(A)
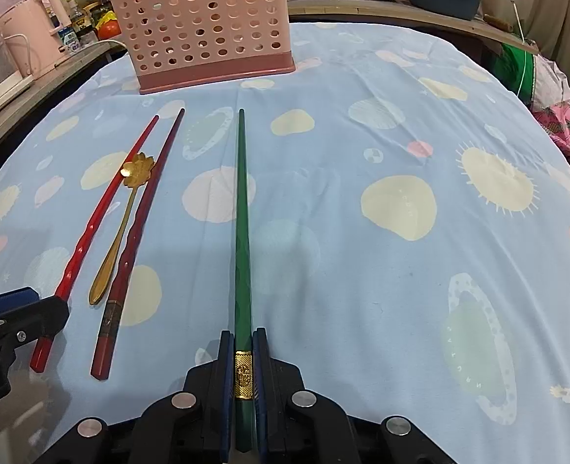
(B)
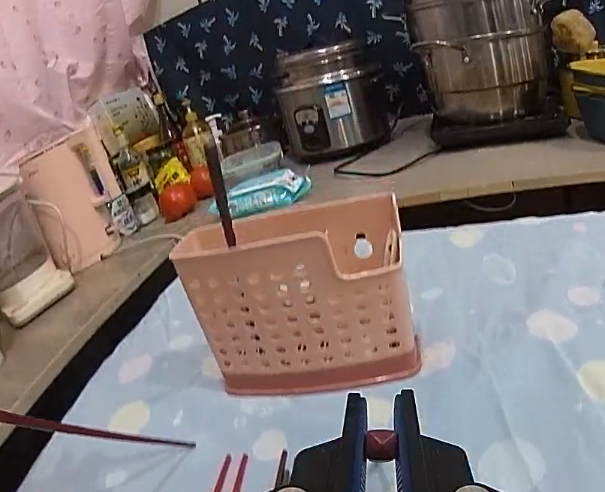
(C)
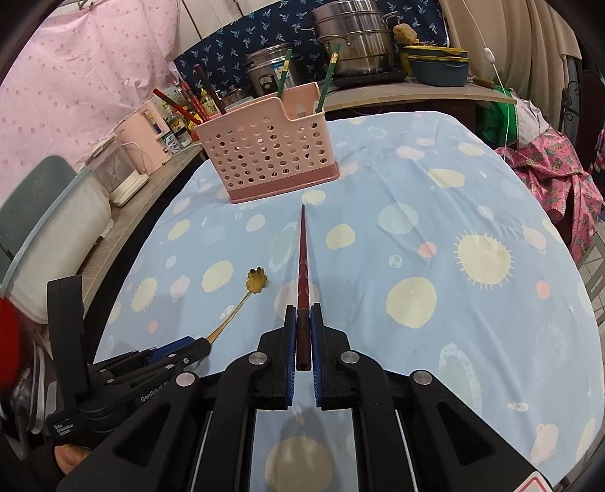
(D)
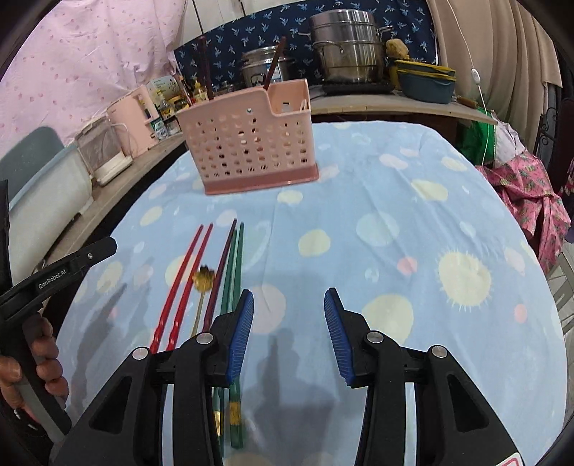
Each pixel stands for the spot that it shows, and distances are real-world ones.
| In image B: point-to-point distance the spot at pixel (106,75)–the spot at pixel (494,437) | 134.5 cm |
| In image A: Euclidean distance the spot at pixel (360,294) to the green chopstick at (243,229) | 6.7 cm |
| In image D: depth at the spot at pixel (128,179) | 43.8 cm |
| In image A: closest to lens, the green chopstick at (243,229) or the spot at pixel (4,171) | the green chopstick at (243,229) |
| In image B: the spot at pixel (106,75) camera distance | 122.5 cm |
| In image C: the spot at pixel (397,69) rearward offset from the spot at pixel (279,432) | 47.6 cm |
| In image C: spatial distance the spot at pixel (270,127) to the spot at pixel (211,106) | 95.9 cm |
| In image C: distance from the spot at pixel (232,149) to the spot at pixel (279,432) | 34.0 cm |
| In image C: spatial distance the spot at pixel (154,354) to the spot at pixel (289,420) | 13.9 cm |
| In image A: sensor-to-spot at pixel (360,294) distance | 13.0 cm |
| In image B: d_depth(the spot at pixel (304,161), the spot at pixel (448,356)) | 71.0 cm |
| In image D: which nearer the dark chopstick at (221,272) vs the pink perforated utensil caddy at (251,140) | the dark chopstick |
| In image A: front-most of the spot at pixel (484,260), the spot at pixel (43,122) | the spot at pixel (484,260) |
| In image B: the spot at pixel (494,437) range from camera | 28.4 cm |
